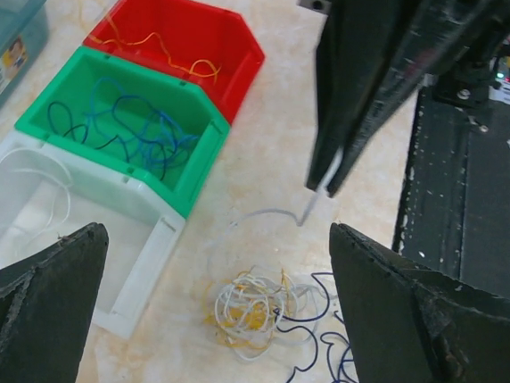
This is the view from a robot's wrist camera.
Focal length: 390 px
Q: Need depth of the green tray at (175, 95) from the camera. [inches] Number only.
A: 15.8
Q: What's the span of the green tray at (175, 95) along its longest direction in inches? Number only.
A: 7.2
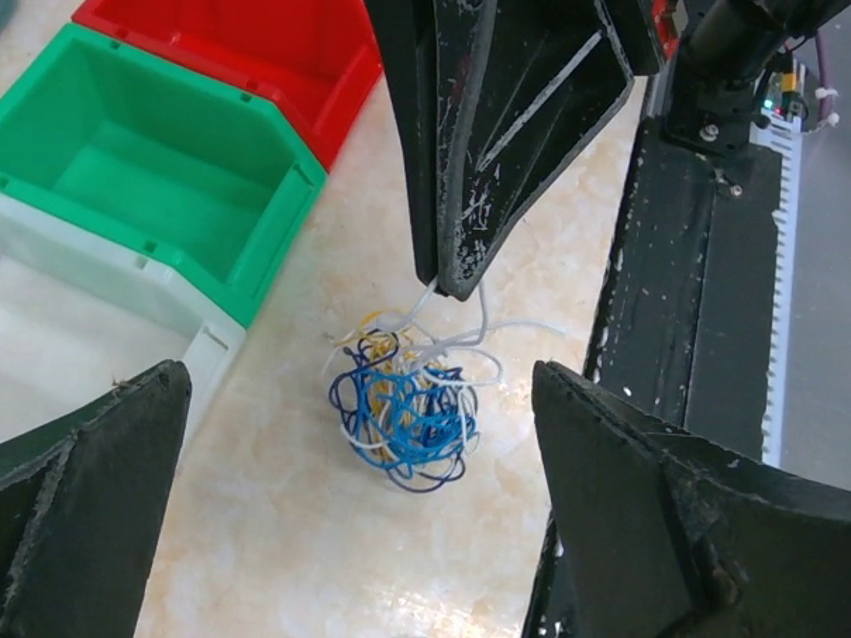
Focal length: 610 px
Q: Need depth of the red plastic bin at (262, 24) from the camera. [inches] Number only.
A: 18.0
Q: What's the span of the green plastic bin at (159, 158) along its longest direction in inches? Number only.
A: 7.2
